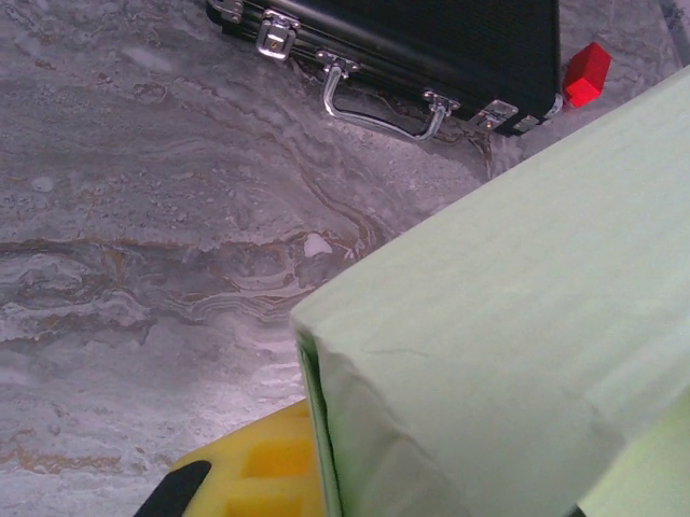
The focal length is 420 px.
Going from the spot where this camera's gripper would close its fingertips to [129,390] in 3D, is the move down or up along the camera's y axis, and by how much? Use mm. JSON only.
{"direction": "down", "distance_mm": 45}

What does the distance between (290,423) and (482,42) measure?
0.355m

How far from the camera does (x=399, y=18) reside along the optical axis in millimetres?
313

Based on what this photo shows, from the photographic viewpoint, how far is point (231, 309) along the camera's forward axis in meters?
0.288

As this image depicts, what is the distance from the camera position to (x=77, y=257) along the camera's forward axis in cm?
25.9

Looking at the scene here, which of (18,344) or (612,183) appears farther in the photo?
(18,344)

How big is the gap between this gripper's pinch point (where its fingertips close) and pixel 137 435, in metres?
0.218

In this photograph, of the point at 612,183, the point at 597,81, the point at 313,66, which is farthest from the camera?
the point at 597,81

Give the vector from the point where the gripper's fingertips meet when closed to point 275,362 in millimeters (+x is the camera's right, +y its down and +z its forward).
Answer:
(-53, 36, 199)

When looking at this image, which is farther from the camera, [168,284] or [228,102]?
[228,102]

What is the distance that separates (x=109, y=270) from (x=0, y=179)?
0.270 feet

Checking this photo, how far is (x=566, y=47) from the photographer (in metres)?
0.486

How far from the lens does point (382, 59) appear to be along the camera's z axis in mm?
323

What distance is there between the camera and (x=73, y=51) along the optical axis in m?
0.283

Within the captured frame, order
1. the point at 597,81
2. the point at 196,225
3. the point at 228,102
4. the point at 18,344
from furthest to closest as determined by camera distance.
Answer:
the point at 597,81 > the point at 228,102 > the point at 196,225 > the point at 18,344

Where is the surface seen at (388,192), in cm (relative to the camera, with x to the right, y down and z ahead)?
(3.2, -5.6, 35.5)

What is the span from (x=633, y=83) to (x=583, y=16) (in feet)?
0.339

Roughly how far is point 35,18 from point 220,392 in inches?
10.87

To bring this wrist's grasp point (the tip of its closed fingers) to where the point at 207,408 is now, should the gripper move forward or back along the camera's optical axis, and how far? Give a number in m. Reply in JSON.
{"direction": "forward", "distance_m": 0.177}

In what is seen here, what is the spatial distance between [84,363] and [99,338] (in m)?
0.016

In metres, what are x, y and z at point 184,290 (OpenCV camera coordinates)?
(-0.110, 0.021, 0.279)

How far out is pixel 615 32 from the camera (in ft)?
1.737

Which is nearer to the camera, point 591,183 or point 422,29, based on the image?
point 591,183

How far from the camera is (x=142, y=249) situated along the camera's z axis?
0.275 m

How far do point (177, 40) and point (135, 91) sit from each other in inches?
2.10

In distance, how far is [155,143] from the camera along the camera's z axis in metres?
0.291

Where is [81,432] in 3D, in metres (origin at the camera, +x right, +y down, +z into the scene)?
(-0.156, 0.101, 0.243)
